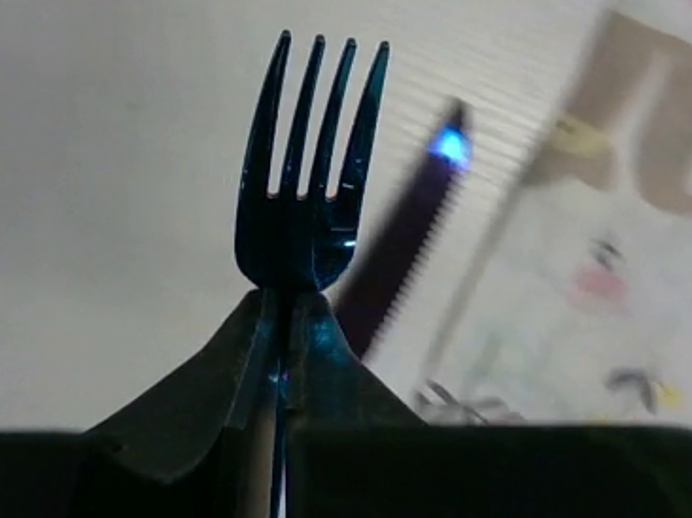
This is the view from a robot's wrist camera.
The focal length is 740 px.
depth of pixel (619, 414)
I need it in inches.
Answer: The distance from the camera to pixel (619, 414) is 10.6 inches.
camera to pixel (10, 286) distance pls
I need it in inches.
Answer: The camera is separated from pixel (10, 286) by 9.5 inches.
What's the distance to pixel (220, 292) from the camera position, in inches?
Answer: Pixel (220, 292) lies at roughly 9.8 inches from the camera.
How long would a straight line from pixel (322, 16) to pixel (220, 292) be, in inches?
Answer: The vector from pixel (322, 16) to pixel (220, 292) has a length of 3.8 inches.
